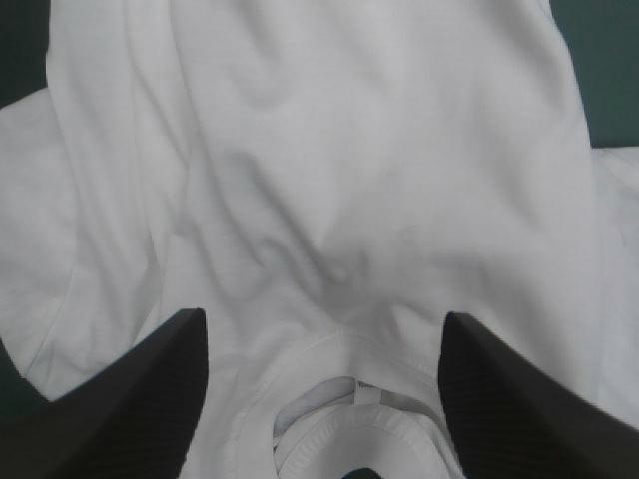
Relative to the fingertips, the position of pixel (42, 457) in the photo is lower.
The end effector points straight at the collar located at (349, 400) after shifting 13 mm to the right and 91 mm down.
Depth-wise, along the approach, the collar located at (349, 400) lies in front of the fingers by 85 mm.
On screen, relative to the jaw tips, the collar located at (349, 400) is lower.
